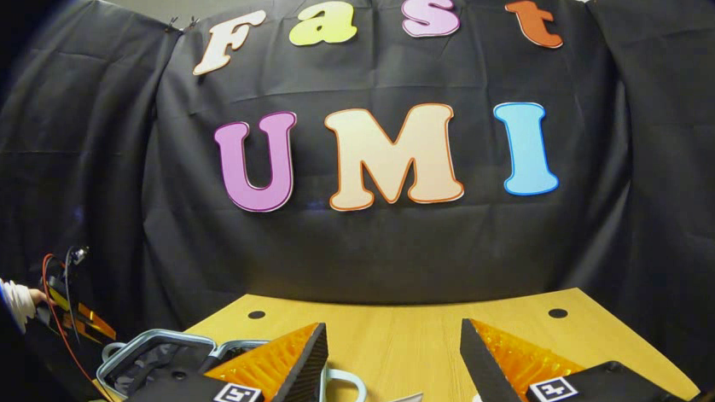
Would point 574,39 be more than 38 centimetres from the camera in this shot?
yep
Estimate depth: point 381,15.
roughly 75.6 centimetres
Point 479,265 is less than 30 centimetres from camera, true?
nope
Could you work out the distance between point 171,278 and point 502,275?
roughly 126.9 centimetres
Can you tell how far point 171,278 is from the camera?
roughly 92.4 centimetres
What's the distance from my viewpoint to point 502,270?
roughly 70.7 centimetres
